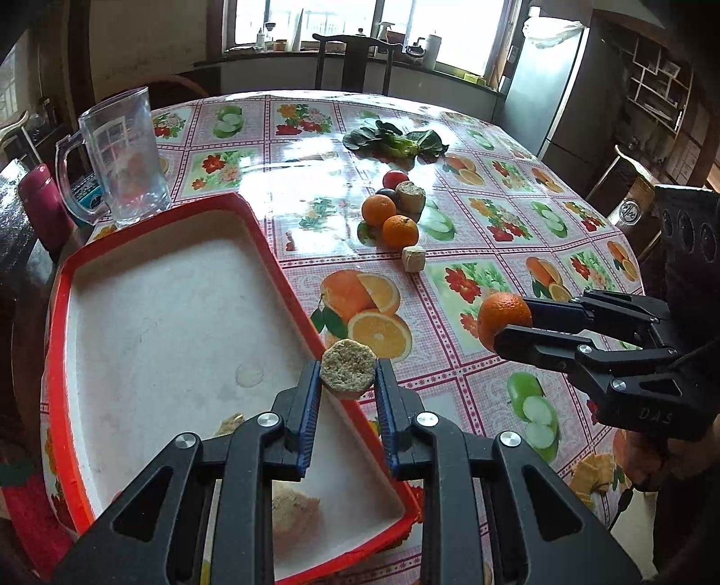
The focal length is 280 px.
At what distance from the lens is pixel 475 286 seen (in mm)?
250

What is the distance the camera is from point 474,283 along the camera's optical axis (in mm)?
252

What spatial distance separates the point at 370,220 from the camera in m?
0.268

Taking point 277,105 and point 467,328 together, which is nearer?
point 467,328

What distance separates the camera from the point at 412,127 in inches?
17.72

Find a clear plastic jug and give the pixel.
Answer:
(121, 157)

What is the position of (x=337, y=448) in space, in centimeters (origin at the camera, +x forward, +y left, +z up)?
(15.0, 0.5, -9.3)

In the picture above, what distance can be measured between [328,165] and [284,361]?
27.6 cm

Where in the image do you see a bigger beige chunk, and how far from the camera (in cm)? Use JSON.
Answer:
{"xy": [411, 195], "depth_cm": 28.7}

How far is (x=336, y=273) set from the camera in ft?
0.777

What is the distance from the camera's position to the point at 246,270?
0.222 meters

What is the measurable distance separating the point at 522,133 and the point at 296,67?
4.450 ft

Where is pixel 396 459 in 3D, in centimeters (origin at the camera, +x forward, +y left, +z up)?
(6.9, -1.4, -4.7)

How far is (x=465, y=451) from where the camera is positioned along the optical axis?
0.063 m

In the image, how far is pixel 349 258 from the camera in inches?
9.80

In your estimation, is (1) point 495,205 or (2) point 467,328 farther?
(1) point 495,205

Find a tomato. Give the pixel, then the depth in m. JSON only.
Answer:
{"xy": [395, 179], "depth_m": 0.304}

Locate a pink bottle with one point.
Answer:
(43,205)

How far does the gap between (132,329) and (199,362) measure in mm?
72

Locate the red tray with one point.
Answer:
(62,315)

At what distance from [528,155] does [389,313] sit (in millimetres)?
610

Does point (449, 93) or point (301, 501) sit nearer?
point (301, 501)
